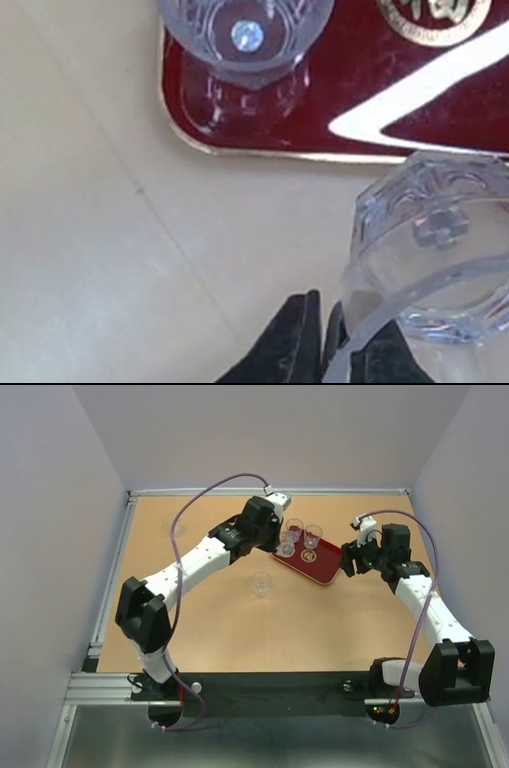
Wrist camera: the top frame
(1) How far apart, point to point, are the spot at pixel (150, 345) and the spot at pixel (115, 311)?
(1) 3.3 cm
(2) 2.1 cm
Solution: 2
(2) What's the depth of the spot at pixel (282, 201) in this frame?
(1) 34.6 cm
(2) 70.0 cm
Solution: 1
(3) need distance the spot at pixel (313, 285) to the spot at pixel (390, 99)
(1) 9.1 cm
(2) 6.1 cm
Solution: 1
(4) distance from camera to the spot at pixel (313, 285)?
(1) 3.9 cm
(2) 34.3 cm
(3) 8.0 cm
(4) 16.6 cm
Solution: 2
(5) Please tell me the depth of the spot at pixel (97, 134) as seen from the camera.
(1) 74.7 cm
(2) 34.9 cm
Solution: 2
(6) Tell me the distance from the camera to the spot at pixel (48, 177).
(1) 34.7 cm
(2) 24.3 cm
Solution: 1
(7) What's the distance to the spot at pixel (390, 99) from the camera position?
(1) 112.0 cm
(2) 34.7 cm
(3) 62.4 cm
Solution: 2
